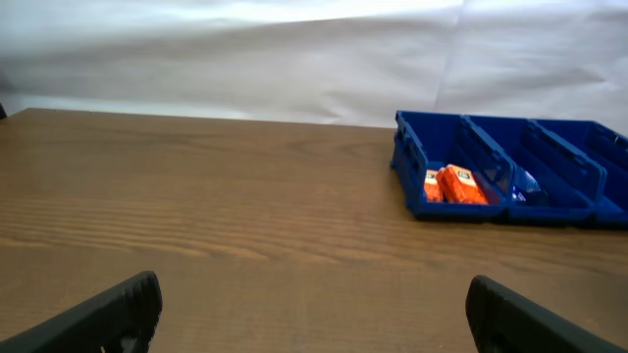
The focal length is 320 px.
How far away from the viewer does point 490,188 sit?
36.8 centimetres
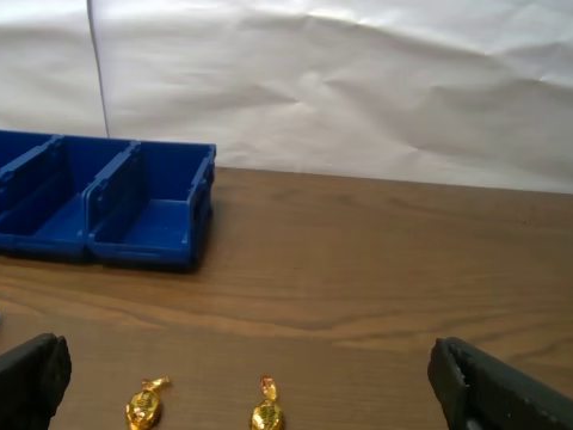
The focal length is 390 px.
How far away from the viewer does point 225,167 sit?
60.3 centimetres
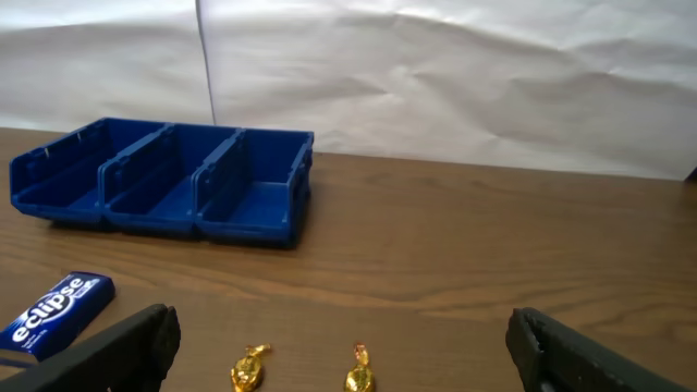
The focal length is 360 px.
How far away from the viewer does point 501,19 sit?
48.8 centimetres
